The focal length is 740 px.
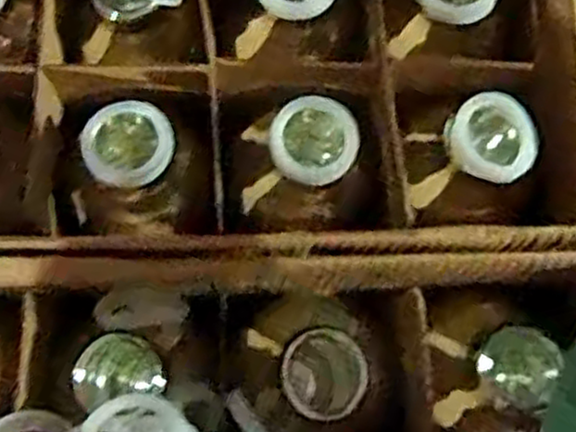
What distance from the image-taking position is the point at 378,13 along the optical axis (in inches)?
21.83

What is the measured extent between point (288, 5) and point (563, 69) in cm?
20.3

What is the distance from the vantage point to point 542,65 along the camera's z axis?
541mm

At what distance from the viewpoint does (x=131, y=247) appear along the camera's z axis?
1.574ft

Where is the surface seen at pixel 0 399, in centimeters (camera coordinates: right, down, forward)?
(-19.1, 11.9, 49.4)

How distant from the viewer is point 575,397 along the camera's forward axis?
0.38m

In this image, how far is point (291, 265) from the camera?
1.591 feet

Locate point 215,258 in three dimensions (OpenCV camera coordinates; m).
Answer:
(-0.048, 0.026, 0.483)

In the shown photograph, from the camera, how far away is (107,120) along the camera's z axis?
0.49 meters

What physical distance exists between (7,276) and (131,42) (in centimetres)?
20.8

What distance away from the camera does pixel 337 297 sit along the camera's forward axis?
0.54m

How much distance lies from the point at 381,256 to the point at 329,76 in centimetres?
15.3

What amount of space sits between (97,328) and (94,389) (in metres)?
0.04

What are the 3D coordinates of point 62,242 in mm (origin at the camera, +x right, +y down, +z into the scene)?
(-146, 16, 470)

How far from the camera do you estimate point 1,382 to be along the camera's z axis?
0.49m

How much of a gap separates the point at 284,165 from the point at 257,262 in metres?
0.07

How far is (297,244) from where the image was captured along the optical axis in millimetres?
477

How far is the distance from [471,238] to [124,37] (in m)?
0.30
